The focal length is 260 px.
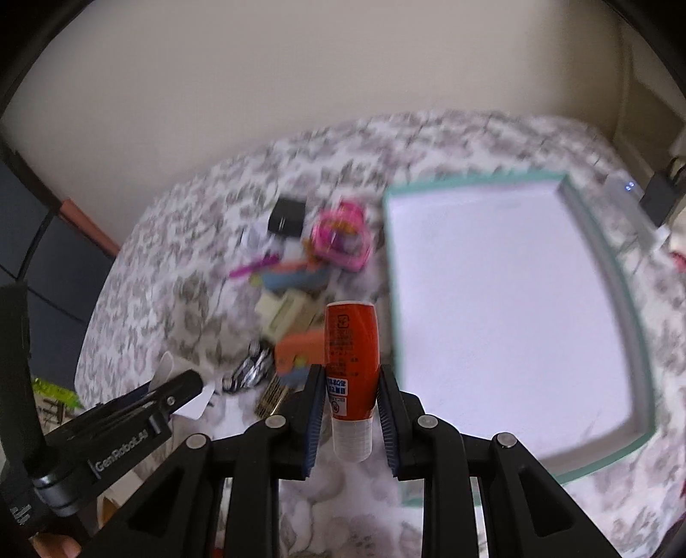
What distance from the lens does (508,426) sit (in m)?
0.159

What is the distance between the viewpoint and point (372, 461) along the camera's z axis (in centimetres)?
18.4

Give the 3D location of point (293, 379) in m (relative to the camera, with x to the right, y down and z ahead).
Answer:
(-0.044, 0.063, 0.205)

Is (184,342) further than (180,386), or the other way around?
(184,342)

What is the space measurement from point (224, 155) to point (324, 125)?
29.4cm

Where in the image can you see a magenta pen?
[253,266]

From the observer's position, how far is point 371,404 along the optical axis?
110mm

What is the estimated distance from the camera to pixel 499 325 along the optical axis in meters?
0.195

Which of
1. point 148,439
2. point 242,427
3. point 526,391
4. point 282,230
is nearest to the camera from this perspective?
point 148,439

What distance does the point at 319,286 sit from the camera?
0.839ft

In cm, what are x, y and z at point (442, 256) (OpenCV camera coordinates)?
(9.1, -4.4, 24.1)

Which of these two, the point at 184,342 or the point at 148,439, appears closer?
the point at 148,439

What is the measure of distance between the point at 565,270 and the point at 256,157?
578mm

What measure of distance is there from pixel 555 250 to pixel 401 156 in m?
0.241

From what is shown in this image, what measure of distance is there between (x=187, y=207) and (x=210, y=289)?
0.324 meters

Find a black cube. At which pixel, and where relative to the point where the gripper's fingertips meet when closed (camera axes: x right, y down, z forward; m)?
(286, 217), offset (-0.073, -0.136, 0.164)

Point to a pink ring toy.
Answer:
(341, 241)

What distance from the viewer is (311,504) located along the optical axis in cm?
17.8

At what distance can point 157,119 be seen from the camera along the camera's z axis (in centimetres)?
43.9

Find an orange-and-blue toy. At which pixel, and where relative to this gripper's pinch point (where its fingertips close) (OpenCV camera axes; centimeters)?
(296,354), offset (-4.3, 0.6, 7.9)

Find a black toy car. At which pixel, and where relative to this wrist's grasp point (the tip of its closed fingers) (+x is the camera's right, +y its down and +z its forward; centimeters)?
(251, 369), offset (-9.0, 2.5, 9.6)

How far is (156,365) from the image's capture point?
312 mm

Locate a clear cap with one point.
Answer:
(352, 440)
